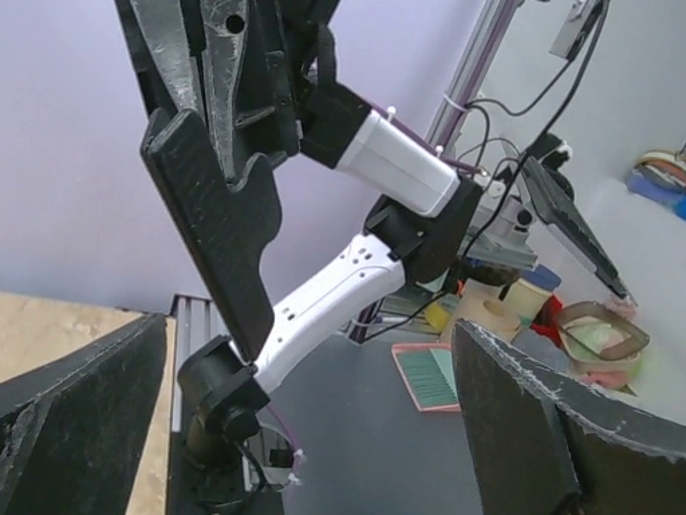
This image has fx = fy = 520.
What's the distance to point (0, 188) from the camera position in meters? Digits only.
0.671
What's the distance to point (79, 161) from the camera position in meters? Digits only.
0.678
What's the distance to point (320, 494) from the camera position in meters? Digits only.
0.604
What's the distance to point (438, 511) from the camera position in meters? Digits only.
0.644
What's the distance to point (268, 362) from the camera position in meters? Digits only.
0.516
